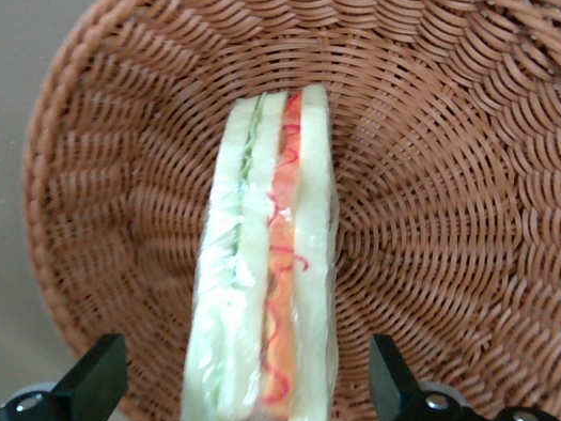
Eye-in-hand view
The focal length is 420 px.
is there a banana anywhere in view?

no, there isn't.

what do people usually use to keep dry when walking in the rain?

an umbrella or raincoat

What's the distance to the basket at pixel <471, 159> from the camera position, in cm?

About 20.7 cm.

what is distance of the surface at <235, 242> to the camera
Use cm.

About 15.6 cm.

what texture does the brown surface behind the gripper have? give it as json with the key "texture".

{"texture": "woven"}

Hey, which is nearer the camera, the surface at <518, 186> or the surface at <307, 115>?

The surface at <307, 115>.

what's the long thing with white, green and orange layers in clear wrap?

it's a wrapped sandwich.

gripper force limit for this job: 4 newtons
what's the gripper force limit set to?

4 newtons

